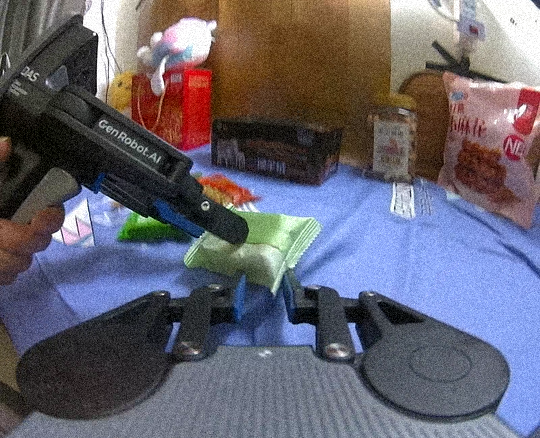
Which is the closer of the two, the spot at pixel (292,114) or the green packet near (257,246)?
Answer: the green packet near (257,246)
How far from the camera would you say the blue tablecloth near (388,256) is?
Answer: 19.7 cm
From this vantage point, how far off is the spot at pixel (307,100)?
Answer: 49.3 cm
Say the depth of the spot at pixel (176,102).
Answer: 49.3 cm
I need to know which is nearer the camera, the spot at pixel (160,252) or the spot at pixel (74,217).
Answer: the spot at pixel (160,252)
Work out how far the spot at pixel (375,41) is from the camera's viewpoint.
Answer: 36.4 cm
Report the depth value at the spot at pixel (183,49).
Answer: 43.0 cm
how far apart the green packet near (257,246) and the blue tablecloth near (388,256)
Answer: 12.4 cm
